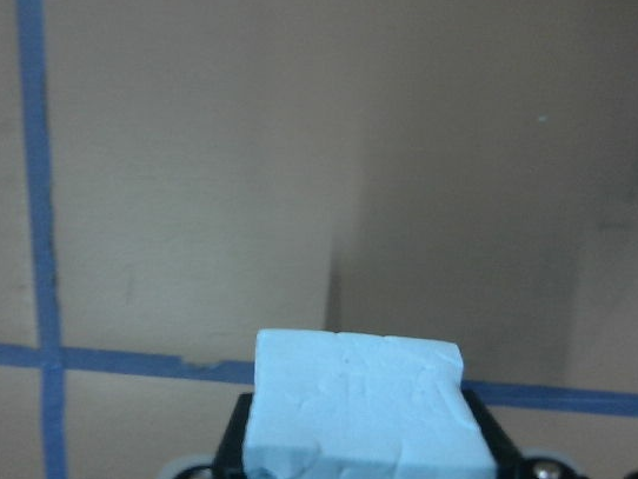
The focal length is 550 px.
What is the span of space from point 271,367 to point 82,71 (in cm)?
12.6

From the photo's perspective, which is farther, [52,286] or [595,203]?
[52,286]

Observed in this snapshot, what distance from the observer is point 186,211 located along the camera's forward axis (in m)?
0.202

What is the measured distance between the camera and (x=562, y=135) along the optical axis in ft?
0.607

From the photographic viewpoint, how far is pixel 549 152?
18.7 centimetres

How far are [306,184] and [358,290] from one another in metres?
0.044

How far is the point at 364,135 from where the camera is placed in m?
0.190

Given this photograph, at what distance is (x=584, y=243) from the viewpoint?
193mm

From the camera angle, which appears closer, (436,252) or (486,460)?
(486,460)

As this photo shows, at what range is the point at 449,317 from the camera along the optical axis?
8.00 inches

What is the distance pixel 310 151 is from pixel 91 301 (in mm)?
104

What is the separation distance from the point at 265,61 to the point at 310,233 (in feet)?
0.205

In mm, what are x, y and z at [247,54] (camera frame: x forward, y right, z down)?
(187, -25, -64)

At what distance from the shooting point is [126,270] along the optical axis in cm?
20.9

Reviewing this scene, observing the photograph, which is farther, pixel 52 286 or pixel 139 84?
pixel 52 286

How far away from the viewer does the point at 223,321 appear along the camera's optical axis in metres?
0.211

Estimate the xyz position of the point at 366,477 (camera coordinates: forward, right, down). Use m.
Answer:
(0.121, 0.010, 0.052)

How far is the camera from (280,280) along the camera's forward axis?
0.205 m

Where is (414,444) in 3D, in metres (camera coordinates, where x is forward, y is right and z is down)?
(0.127, 0.022, 0.047)

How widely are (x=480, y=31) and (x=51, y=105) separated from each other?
0.153m

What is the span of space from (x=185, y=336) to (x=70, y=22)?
0.399ft

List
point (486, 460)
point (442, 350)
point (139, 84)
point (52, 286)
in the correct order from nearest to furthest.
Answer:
1. point (486, 460)
2. point (442, 350)
3. point (139, 84)
4. point (52, 286)

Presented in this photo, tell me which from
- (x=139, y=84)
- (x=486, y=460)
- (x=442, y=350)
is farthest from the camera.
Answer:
(x=139, y=84)
